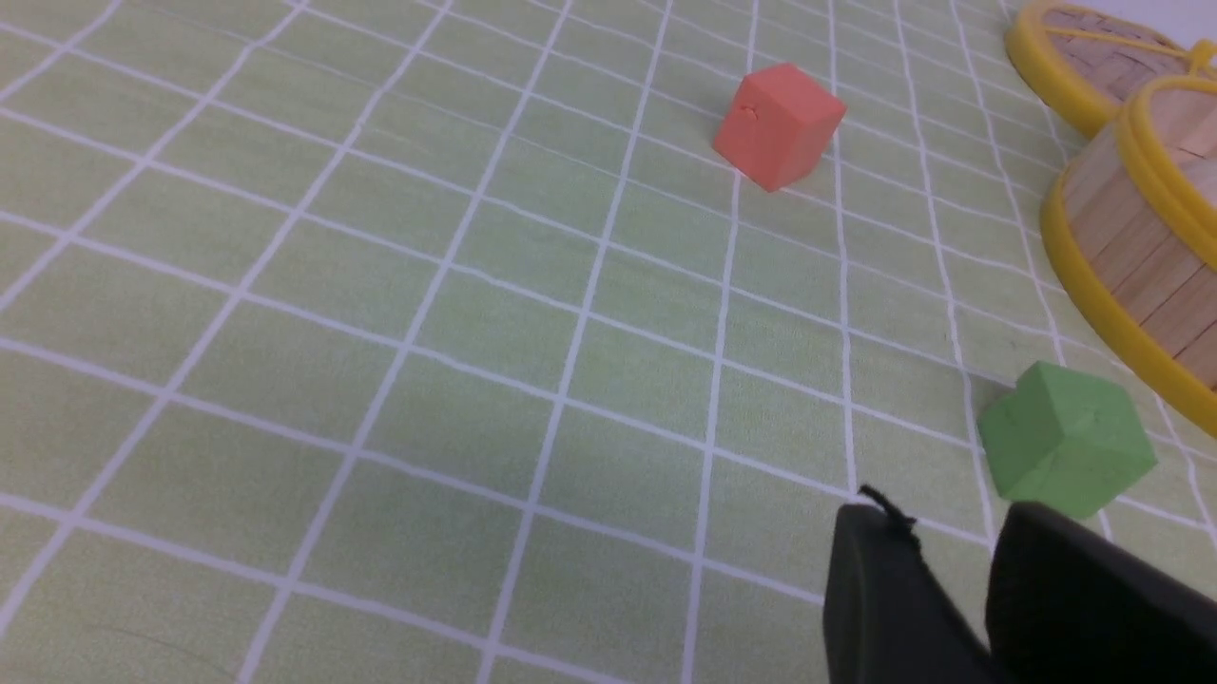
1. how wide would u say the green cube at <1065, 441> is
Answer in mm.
Close to 56 millimeters.
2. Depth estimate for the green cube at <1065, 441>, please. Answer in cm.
About 28.1 centimeters from the camera.
